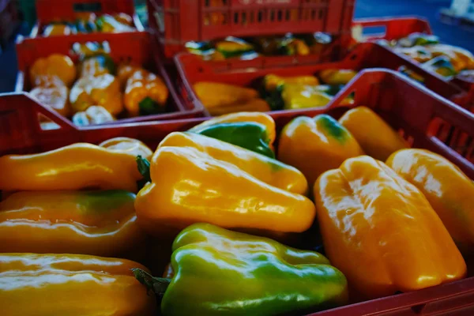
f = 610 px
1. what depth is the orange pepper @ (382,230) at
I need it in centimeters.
48.6 cm.
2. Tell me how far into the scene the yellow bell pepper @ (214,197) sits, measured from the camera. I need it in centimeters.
50.6 cm.
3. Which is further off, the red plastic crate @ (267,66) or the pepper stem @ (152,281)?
The red plastic crate.
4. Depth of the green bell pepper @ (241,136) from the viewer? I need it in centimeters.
59.9 cm.
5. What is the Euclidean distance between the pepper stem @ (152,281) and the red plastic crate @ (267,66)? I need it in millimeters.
650 mm.
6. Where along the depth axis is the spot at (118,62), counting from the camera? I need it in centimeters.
112.0 cm.
